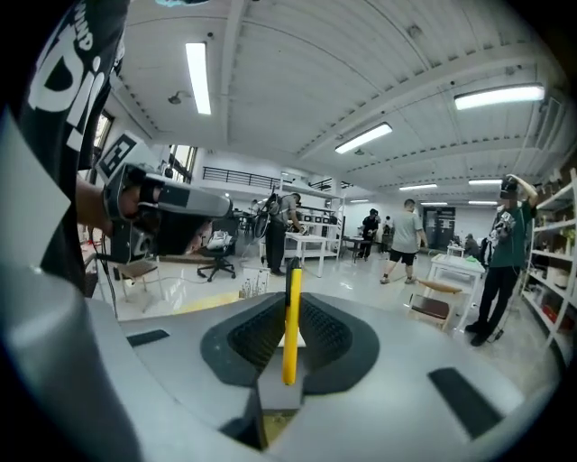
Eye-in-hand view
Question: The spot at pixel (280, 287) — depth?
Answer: In camera coordinates, the spot at pixel (280, 287) has a depth of 197 centimeters.

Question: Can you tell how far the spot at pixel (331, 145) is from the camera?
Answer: The distance from the camera to the spot at pixel (331, 145) is 299 centimeters.

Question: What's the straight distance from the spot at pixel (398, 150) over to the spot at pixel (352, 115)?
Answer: The vector from the spot at pixel (398, 150) to the spot at pixel (352, 115) has a length of 165 centimeters.

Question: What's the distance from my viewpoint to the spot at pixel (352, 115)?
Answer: The camera is separated from the spot at pixel (352, 115) by 179 centimeters.

